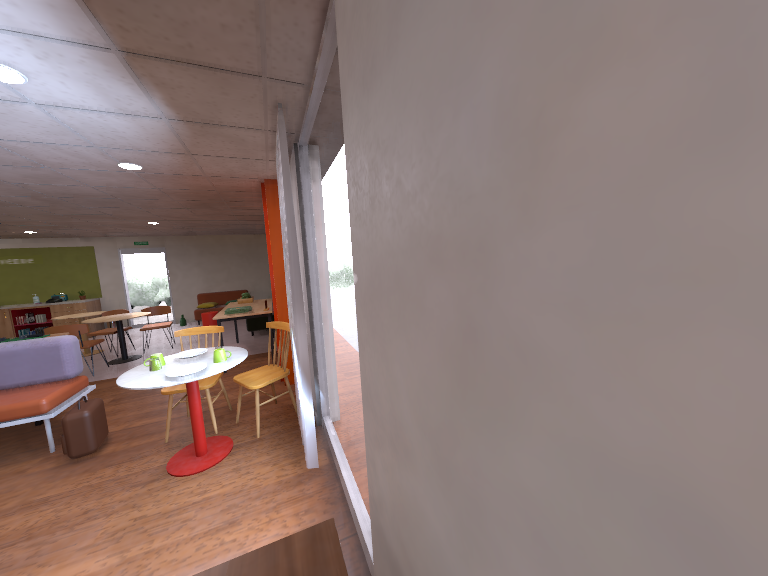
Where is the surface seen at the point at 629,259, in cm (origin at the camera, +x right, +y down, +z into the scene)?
(19.3, -2.2, 21.4)

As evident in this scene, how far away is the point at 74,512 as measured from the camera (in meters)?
1.689

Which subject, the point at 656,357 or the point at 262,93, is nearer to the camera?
the point at 656,357

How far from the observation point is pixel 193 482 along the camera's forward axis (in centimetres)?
187.3

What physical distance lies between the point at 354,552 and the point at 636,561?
63.63 inches

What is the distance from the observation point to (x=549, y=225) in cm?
27.2

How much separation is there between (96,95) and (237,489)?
8.105 feet

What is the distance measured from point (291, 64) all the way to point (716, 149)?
1.681 meters

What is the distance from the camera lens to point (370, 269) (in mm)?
774

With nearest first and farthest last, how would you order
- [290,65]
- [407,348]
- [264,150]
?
[407,348] < [290,65] < [264,150]

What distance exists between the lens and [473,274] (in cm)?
38.1

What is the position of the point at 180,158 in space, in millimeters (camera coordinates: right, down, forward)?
(-1774, -1129, 2374)

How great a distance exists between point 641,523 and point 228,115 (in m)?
2.346

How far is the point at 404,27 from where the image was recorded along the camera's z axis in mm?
487

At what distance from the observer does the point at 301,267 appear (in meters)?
2.522

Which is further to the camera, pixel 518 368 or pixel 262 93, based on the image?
pixel 262 93

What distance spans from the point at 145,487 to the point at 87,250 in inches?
310.99

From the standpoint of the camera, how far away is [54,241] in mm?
6538

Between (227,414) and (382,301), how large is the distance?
2826mm

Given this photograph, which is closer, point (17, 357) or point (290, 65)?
point (290, 65)

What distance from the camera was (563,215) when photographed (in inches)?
10.16

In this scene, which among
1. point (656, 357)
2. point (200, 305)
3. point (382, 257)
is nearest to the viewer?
point (656, 357)

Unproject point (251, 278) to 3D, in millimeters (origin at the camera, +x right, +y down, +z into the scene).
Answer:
(-4004, -287, 8227)
